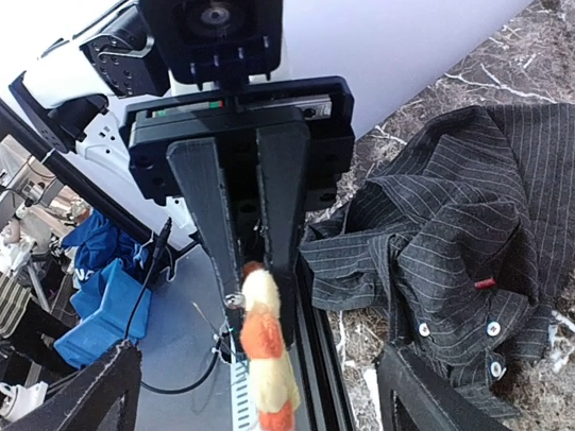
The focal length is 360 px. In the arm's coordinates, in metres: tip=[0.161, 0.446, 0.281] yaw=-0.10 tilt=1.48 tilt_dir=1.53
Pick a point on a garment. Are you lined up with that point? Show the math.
Garment: at (454, 242)
Going straight down, the gripper lands at: (263, 362)
Error right in the image ~ 0.068 m
Error up in the image ~ 0.116 m
Image right, in the arm's axes = (cos(yaw), sin(yaw)) = (cos(-0.10), sin(-0.10)) = (0.995, -0.100)
Image up, in the arm's axes = (-sin(yaw), cos(yaw)) = (0.100, 0.995)
Move = error right * image right + error up * image up = 0.068 * (0.995, -0.100) + 0.116 * (0.100, 0.995) = (0.079, 0.109) m
New position = tip + move = (0.161, 0.446) + (0.079, 0.109) = (0.240, 0.555) m
Length of the move = sqrt(0.079**2 + 0.109**2) = 0.135 m
Lined up (within 0.02 m)? 0.135 >= 0.02, so no
